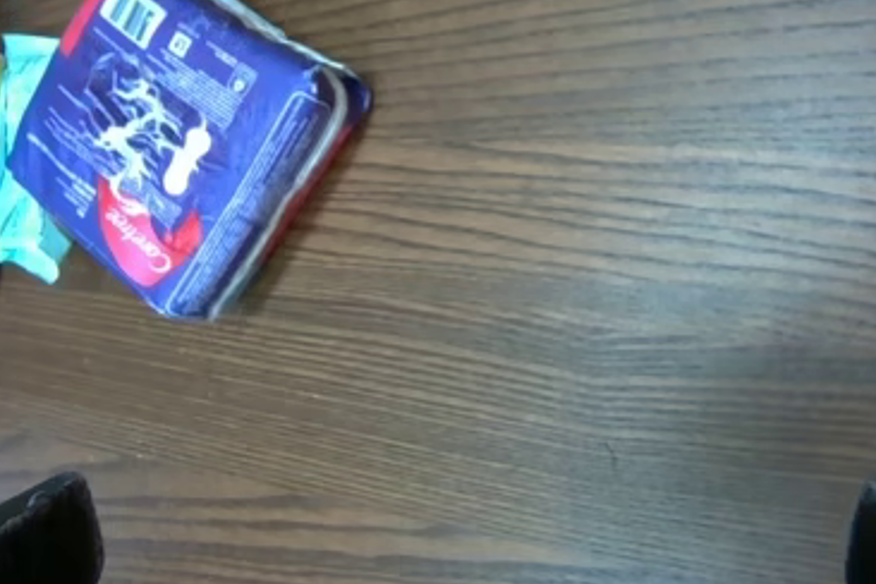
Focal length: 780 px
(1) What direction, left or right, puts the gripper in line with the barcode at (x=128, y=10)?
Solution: left
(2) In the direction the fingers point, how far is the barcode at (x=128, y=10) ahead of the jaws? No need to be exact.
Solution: 265 mm
